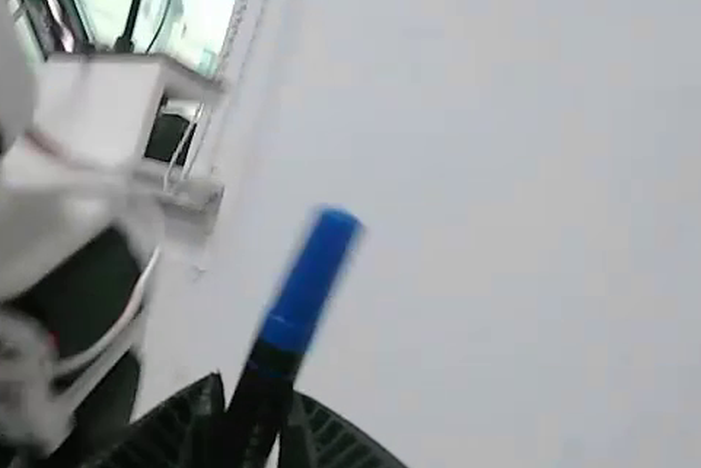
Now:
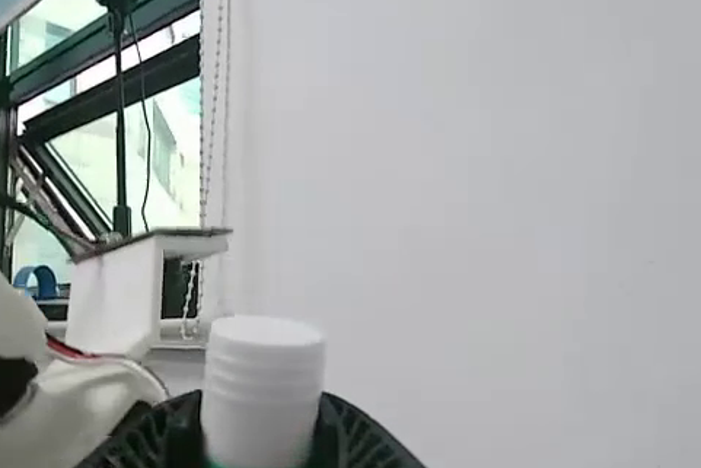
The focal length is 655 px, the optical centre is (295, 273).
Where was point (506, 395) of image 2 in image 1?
[487, 322]
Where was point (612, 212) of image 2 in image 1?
[670, 172]
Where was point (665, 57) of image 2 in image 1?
out of view
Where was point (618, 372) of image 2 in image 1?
[611, 332]
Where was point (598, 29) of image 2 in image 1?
out of view
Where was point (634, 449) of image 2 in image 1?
[598, 410]
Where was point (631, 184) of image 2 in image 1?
out of view
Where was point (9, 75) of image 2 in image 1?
out of view
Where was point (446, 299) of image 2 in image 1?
[460, 210]
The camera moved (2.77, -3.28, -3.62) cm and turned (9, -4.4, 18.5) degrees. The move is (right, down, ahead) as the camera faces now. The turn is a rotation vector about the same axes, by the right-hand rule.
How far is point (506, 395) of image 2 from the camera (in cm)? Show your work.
Same point in image 1: (487, 322)
Lens distortion: small
Corrected for the turn = (487, 322) rotated by (-9, 4.4, -18.5) degrees = (569, 353)
Disparity in x = 569 - 506 = 63 px
Pixels from centre = 569 - 295 = 274 px
Depth = (focal length × move right - pixels from centre × move ahead) / disparity = (655 × 2.77 - 274 × (-3.62)) / 63 = (1814.35 - (-991.88)) / 63 = 2806.23 / 63 = 44.5 cm
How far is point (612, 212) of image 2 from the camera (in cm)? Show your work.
Same point in image 1: (670, 172)
Lens distortion: small
Corrected for the turn = (670, 172) rotated by (-9, 4.4, -18.5) degrees = (691, 148)
Disparity in x = 691 - 612 = 79 px
Pixels from centre = 691 - 295 = 396 px
Depth = (focal length × move right - pixels from centre × move ahead) / disparity = (655 × 2.77 - 396 × (-3.62)) / 79 = (1814.35 - (-1433.52)) / 79 = 3247.87 / 79 = 41.1 cm
